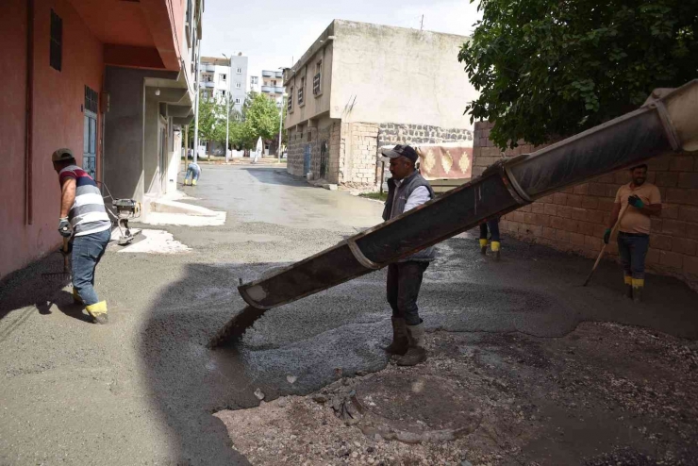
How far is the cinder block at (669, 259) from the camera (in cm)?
748.8
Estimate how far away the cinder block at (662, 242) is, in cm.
762.9
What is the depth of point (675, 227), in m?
7.46
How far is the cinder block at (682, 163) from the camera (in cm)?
738.7
